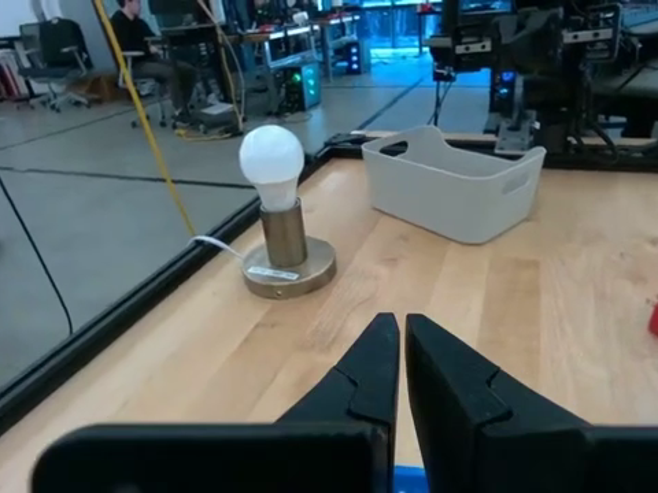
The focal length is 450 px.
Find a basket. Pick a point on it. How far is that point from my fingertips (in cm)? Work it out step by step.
Where the fingertips would meet: at (398, 328), depth ~ 11.0 cm
Basket: at (455, 191), depth ~ 47.8 cm
Ahead = object depth - fingertip depth = 47.8 - 11.0 = 36.8 cm
Right of the fingertips ~ 9.6 cm
Down from the fingertips ~ -8.4 cm
Straight-line distance = sqrt(ahead**2 + right**2 + down**2) = sqrt(36.8**2 + 9.6**2 + (-8.4)**2) = 38.9 cm
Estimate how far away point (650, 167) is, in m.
0.65
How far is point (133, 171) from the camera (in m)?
3.41
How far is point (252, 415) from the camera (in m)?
0.32
